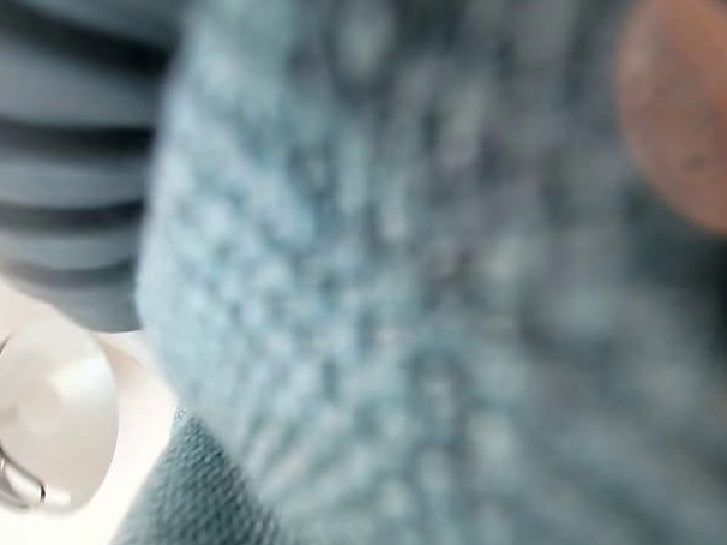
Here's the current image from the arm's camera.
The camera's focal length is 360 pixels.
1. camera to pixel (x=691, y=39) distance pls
Roughly 2.5 inches
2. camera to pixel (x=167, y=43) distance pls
Roughly 1.7 inches
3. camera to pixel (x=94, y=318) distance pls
Roughly 2.7 inches
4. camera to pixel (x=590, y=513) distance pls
Roughly 1.4 inches
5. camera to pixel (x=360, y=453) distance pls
Roughly 1.7 inches
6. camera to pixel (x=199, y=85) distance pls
Roughly 2.7 inches
